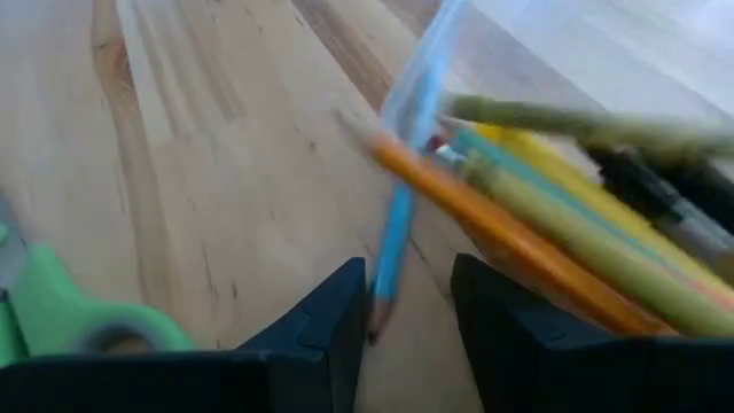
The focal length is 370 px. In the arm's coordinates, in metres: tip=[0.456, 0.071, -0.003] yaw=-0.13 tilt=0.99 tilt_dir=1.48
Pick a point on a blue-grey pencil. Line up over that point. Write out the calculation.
Blue-grey pencil: at (395, 240)
Going straight down, the gripper lands at: (411, 274)
Gap right in the picture: about -0.004 m
Gap up in the picture: about 0.011 m
Picture right, in the arm's axes = (cos(yaw), sin(yaw)) = (cos(-0.13), sin(-0.13)) = (0.992, -0.130)
Picture up, in the arm's axes = (-sin(yaw), cos(yaw)) = (0.130, 0.992)
Move = gap right * picture right + gap up * picture up = -0.004 * (0.992, -0.130) + 0.011 * (0.130, 0.992) = (-0.003, 0.011) m
New position = tip + move = (0.456, 0.071) + (-0.003, 0.011) = (0.453, 0.082) m
Length of the move = sqrt((-0.003)^2 + 0.011^2) = 0.011 m
Lined up before moving (within 0.02 m)? 0.011 < 0.02, so yes
